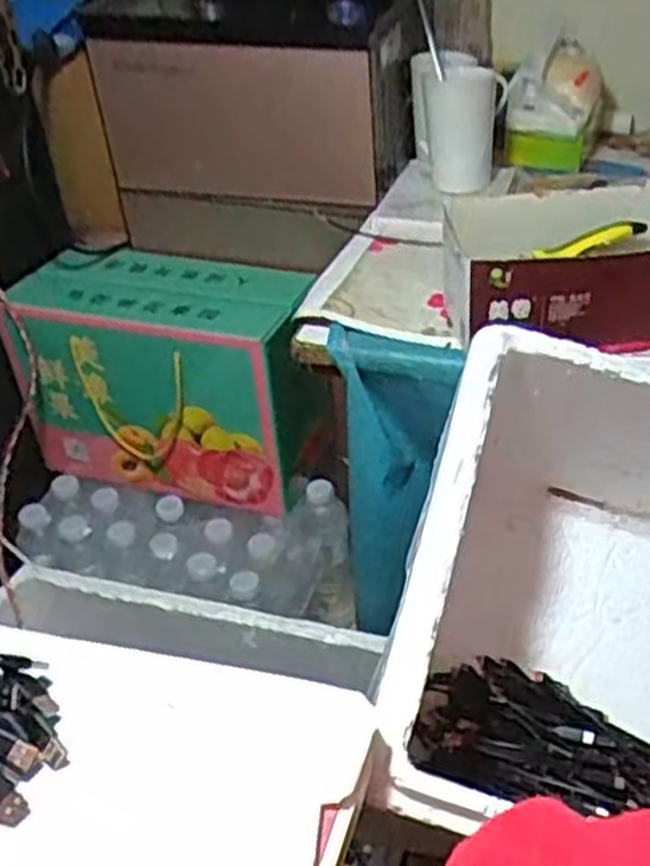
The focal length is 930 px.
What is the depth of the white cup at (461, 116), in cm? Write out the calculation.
Endpoints: (461, 62), (460, 195)
Real size ≈ 14.9 cm
Size in the image = sqrt((461 - 460)^2 + (195 - 62)^2) = 133 px
Distance = focal length * real size / size in the image = 930 * 14.9 / 133 = 104.2 cm
